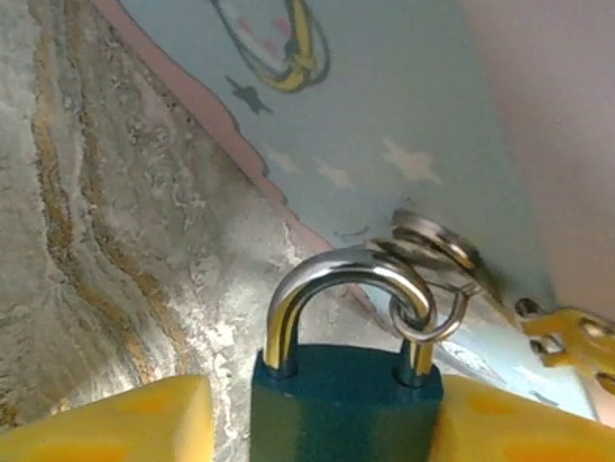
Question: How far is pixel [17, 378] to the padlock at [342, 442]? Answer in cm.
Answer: 4.7

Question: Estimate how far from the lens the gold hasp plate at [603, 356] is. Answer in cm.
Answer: 7.5

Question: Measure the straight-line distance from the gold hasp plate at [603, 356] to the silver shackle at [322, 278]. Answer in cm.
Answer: 3.5

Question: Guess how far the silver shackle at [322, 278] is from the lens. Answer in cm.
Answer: 8.1

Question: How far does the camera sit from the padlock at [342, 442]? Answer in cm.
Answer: 8.4

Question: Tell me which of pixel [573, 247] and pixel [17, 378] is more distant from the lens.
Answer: pixel [17, 378]

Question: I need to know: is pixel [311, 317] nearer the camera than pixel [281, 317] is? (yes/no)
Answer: No

